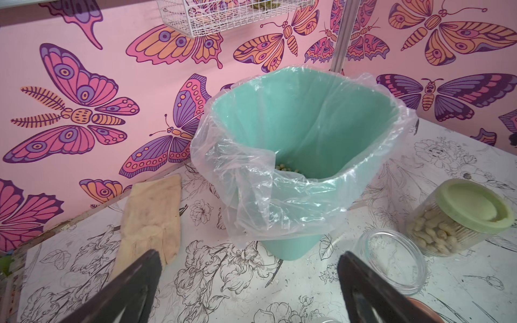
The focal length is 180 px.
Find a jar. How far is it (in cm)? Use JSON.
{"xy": [464, 213], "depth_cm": 26.2}
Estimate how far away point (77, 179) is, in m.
0.440
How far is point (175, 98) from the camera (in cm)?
48.4
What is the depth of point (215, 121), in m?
0.234
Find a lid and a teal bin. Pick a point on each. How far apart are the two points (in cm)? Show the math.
Lid: at (386, 250), depth ≈ 36.1 cm
Teal bin: at (320, 122), depth ≈ 35.1 cm
Difference across the image ≈ 27.3 cm
Depth difference = 36.1 - 35.1 = 1.0 cm
Straight-line distance = √(difference across the image² + depth difference²) = √(27.3² + 1.0²) = 27.3 cm
